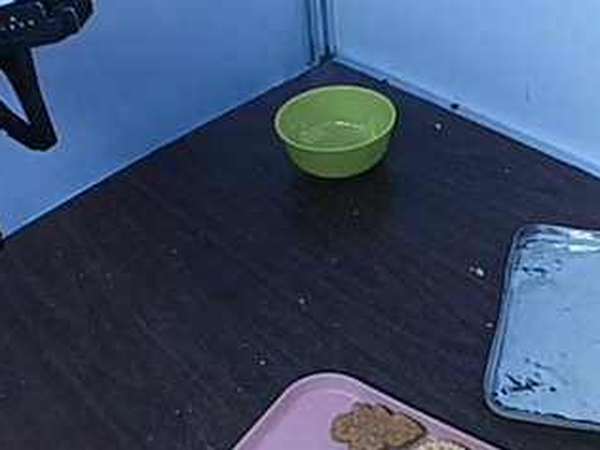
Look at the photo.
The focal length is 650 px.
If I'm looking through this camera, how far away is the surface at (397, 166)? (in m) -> 0.616 m
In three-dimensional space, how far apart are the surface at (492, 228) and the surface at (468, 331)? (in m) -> 0.117 m
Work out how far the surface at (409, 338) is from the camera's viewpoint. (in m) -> 0.458 m
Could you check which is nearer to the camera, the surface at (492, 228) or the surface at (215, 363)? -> The surface at (215, 363)
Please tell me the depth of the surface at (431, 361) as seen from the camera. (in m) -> 0.440 m
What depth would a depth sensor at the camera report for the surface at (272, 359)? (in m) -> 0.459 m
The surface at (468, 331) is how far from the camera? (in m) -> 0.454 m
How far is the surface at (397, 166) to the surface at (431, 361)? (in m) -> 0.233 m
